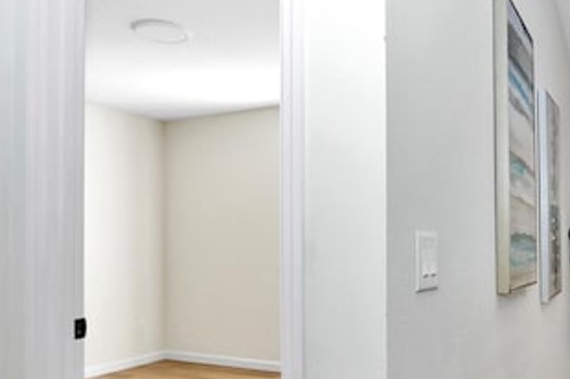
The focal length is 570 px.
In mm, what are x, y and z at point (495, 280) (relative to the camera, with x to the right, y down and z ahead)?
(636, 274, 1631)

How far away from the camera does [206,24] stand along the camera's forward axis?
11.8 ft

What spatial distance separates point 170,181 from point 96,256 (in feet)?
3.51

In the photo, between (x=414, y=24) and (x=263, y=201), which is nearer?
(x=414, y=24)

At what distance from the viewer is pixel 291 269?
112 cm

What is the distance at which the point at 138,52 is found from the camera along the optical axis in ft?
13.6

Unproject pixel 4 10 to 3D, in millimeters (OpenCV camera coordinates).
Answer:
(-705, -454, 1712)

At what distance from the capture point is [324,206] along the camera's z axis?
43.1 inches

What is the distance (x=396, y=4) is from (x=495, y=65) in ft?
2.48

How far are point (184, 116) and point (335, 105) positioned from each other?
4.99m

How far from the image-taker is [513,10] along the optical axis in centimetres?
187

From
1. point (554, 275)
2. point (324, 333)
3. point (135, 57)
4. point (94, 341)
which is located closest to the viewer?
point (324, 333)

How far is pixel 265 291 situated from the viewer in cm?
529

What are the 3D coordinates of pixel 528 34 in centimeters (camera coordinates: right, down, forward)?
(94, -60, 214)

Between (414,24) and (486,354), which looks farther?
(486,354)

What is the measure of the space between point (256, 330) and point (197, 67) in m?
2.37

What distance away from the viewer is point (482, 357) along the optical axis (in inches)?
59.1

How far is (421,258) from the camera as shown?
1125 mm

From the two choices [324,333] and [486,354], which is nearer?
[324,333]

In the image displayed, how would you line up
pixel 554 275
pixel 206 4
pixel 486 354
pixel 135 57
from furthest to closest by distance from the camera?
pixel 135 57, pixel 206 4, pixel 554 275, pixel 486 354

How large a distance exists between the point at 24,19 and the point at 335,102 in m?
1.00

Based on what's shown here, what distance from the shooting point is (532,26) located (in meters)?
2.33

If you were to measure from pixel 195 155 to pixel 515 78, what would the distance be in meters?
4.39
